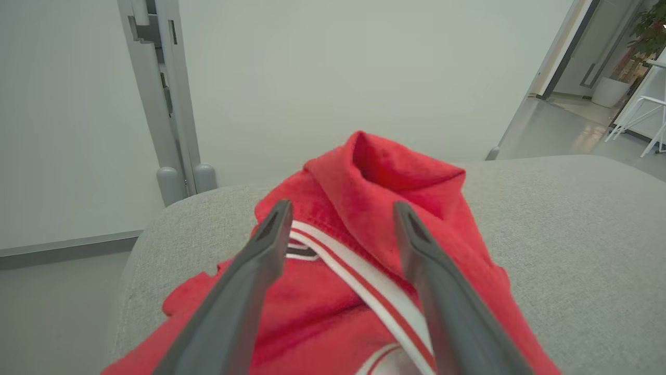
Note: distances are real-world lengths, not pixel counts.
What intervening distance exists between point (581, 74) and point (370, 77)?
431.9 centimetres

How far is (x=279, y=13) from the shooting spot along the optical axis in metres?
0.44

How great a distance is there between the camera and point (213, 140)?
1.740 ft

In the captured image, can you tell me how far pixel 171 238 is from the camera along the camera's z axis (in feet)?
0.83

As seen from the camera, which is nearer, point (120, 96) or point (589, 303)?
point (589, 303)

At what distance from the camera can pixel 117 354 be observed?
177 mm

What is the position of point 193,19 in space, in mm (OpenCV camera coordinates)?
(-224, -270, 404)

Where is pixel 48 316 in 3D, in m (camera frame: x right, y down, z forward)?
(-0.549, 0.253, 0.462)

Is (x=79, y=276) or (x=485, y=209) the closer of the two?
(x=485, y=209)

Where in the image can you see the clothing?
[385, 171]

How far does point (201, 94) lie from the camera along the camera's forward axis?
47.1cm

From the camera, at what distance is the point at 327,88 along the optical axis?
558 mm

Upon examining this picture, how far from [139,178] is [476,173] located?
64.2 centimetres

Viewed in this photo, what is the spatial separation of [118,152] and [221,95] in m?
0.22

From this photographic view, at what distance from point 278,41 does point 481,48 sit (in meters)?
0.52

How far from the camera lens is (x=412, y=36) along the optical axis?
1.849ft

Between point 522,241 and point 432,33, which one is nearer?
point 522,241

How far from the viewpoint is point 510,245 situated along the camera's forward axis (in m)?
0.28
